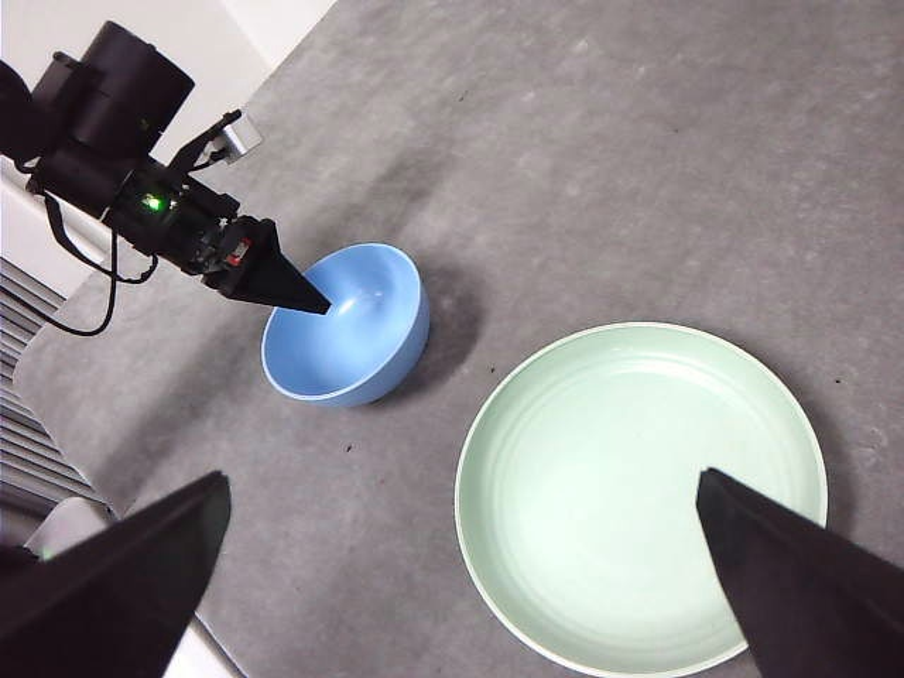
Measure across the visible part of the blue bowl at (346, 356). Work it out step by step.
Physical span ≈ 13.0 cm
Edge pixels: (294, 397), (408, 259)
Span in pixels = √((408 - 294)² + (397 - 259)²) = 179 px
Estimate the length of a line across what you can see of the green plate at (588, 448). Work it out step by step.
Physical span ≈ 19.8 cm
Edge pixels: (534, 649), (730, 345)
Span in pixels = √((730 - 534)² + (649 - 345)²) = 362 px
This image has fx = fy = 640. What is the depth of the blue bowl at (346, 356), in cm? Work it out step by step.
Distance = focal length · physical span / span in pixels = 640 · 13.0 / 179 = 46.5 cm
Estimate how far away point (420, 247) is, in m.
0.553
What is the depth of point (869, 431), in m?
0.339
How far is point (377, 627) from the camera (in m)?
0.392
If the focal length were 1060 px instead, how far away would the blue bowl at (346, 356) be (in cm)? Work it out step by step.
Distance = focal length · physical span / span in pixels = 1060 · 13.0 / 179 = 77.0 cm
